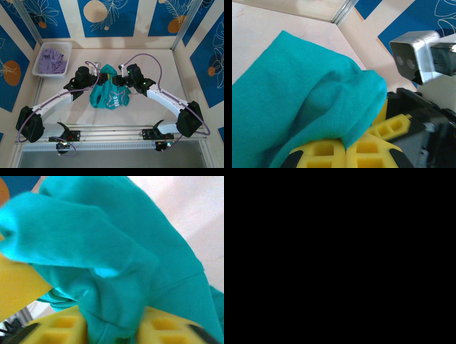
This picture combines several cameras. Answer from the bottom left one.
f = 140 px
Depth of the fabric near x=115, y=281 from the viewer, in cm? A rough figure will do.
7 centimeters
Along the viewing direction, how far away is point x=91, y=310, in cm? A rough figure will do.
6 centimeters
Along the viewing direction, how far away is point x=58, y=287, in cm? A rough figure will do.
7 centimeters
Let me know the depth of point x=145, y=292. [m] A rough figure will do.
0.07 meters
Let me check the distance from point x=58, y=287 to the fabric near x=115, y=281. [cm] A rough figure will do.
3 centimeters
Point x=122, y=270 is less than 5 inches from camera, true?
Yes
